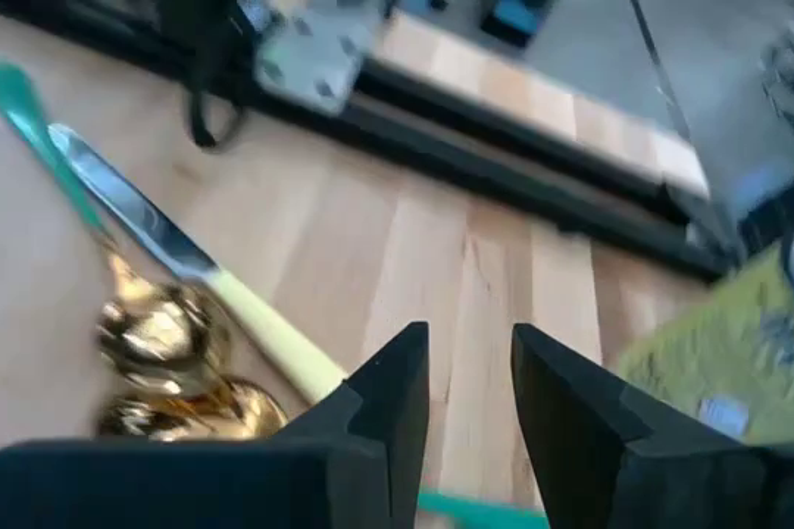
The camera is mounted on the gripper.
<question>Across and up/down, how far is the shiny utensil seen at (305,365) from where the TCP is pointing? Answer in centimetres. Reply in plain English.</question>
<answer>Lining up the fingers on the shiny utensil seen at (305,365) means moving them 6.1 centimeters left and 5.3 centimeters down.</answer>
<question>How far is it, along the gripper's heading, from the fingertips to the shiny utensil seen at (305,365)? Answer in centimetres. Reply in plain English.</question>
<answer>Along where the gripper points, the separation between its tips and the shiny utensil seen at (305,365) is 7.2 centimeters.</answer>
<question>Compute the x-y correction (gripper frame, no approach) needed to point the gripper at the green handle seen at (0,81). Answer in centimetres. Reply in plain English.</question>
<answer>The alignment correction needed for the green handle seen at (0,81) in the gripper's frame is 21.6 centimeters left and 5.7 centimeters up.</answer>
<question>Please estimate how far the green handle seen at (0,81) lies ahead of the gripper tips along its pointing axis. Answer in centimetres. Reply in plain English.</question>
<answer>The forward distance from the fingertips along the approach axis to the green handle seen at (0,81) is 14.7 centimeters.</answer>
